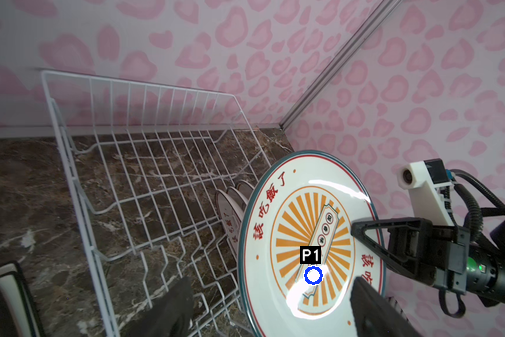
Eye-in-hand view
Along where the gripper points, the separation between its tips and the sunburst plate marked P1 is 8.0 centimeters.
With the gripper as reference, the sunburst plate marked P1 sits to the right.
